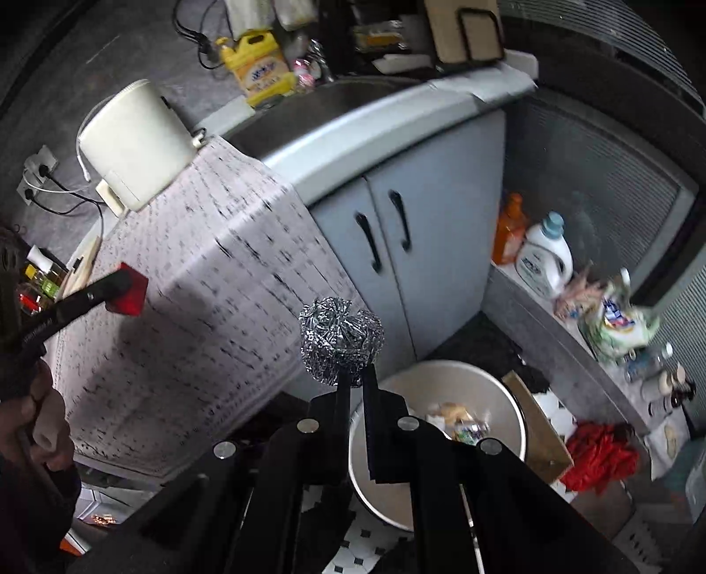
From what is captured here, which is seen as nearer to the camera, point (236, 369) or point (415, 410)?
point (236, 369)

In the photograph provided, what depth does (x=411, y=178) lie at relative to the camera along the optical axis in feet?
1.163

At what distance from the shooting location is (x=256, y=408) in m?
0.469

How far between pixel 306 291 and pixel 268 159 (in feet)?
0.605

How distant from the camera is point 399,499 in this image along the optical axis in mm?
336

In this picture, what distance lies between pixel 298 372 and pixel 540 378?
2.934 feet

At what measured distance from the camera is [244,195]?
0.269 metres

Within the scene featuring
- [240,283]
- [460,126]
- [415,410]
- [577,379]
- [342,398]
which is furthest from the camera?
[577,379]

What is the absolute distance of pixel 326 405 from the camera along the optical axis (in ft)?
0.298

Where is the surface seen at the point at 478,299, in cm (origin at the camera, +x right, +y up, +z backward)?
(44.3, 1.1, -88.5)

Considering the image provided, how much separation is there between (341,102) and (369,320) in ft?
2.035

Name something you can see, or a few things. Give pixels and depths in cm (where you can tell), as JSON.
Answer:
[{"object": "round metal trash bin", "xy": [499, 398], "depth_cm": 31.2}, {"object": "crumpled foil ball", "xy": [340, 342], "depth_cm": 14.0}, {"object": "red cloth", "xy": [600, 455]}, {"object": "wrapper", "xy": [130, 289], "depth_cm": 16.0}, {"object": "white detergent bottle", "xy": [543, 261], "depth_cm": 56.4}]

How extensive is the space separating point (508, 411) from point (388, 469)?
1.042 feet

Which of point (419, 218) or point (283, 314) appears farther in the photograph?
point (419, 218)

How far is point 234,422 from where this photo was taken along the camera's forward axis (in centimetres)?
45.3

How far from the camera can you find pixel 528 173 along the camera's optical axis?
526mm

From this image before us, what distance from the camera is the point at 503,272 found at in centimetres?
72.2

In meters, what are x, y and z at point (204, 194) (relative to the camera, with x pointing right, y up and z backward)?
(-0.211, 0.153, -0.321)
